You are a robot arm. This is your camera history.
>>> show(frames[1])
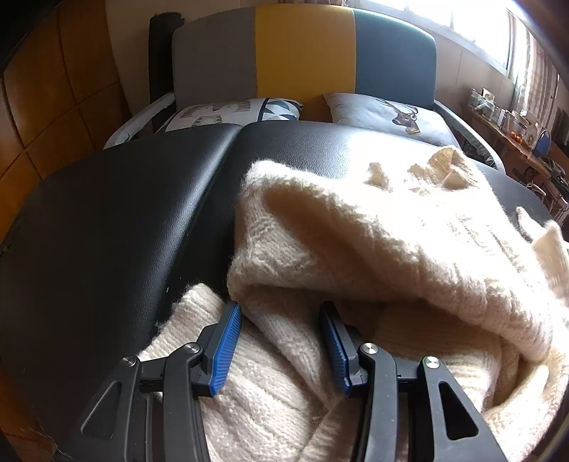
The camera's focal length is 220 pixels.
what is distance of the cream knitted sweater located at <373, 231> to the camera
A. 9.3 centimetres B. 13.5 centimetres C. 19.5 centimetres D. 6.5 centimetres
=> A.
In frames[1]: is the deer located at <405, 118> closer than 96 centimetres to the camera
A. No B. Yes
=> B.
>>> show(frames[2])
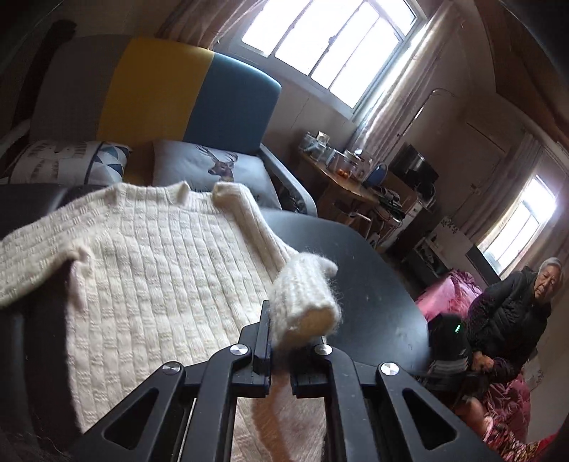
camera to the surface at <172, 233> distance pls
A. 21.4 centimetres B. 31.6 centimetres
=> B.
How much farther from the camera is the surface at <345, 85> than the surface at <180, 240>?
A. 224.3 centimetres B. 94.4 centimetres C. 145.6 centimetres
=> B.
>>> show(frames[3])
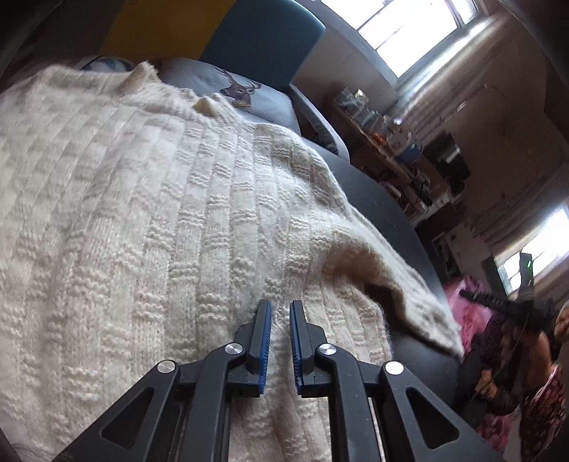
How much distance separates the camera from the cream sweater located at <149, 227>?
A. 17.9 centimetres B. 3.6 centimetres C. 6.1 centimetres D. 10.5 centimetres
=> D.
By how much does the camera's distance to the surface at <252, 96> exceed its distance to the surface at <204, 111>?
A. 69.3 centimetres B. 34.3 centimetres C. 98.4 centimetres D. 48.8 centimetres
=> B.
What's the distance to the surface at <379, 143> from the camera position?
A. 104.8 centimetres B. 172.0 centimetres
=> A.
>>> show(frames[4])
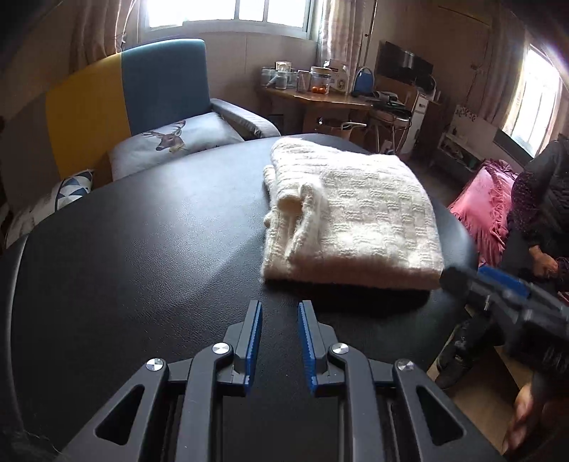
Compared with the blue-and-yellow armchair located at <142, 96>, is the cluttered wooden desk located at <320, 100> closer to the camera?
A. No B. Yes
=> A.
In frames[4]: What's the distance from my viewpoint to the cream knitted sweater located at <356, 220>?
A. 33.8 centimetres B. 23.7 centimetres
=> B.
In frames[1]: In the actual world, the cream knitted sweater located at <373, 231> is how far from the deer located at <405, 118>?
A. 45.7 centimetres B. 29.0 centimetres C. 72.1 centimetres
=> C.
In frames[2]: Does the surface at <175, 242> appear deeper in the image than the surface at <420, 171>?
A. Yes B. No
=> B.
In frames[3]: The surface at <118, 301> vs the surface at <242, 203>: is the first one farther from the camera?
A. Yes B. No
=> B.
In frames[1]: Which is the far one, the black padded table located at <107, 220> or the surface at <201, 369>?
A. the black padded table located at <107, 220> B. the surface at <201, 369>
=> A.
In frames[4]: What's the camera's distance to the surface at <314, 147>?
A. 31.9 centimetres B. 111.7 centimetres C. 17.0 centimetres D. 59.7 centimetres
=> A.
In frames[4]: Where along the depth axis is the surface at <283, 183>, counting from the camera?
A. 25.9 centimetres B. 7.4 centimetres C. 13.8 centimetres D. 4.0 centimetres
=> A.
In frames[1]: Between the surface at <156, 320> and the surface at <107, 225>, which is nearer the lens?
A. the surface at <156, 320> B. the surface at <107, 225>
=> A.
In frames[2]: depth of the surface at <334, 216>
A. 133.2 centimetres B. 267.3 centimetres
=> A.
